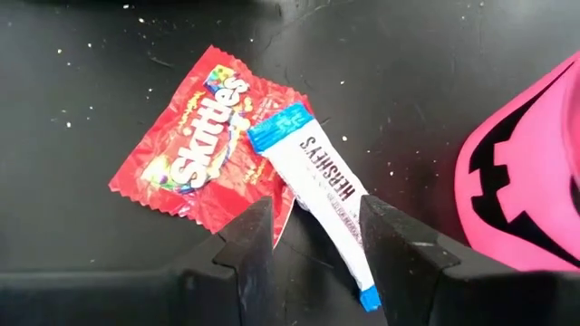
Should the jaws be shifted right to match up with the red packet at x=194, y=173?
No

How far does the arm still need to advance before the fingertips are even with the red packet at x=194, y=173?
1.7 cm

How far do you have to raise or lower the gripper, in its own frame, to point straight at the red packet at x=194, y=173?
0.8 cm up

